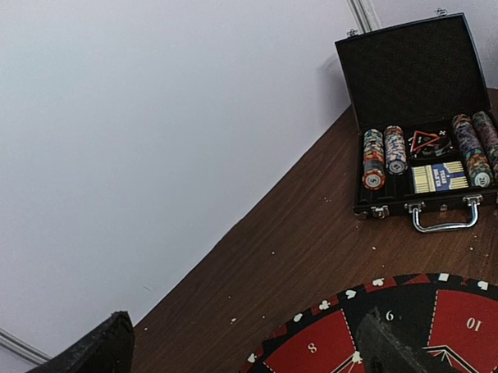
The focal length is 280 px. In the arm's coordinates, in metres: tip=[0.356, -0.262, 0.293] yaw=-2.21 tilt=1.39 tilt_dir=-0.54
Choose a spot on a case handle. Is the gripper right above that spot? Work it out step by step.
Case handle: at (473, 202)
Where the gripper would land: below the picture
Offset right in the picture ≈ 0.240 m
Offset up in the picture ≈ 0.196 m
Picture right, in the arm's axes = (cos(yaw), sin(yaw)) = (cos(-2.21), sin(-2.21)) = (-0.597, -0.803)
Picture up, in the arm's axes = (-sin(yaw), cos(yaw)) = (0.803, -0.597)
Move = offset right × picture right + offset up × picture up = 0.240 × (-0.597, -0.803) + 0.196 × (0.803, -0.597) = (0.014, -0.310) m
Target = tip + move = (0.356, -0.262) + (0.014, -0.310) = (0.370, -0.572) m
Distance to move = √(0.014² + (-0.310)²) = 0.310 m
Lined up (within 0.02 m)? 0.310 ≥ 0.02, so no
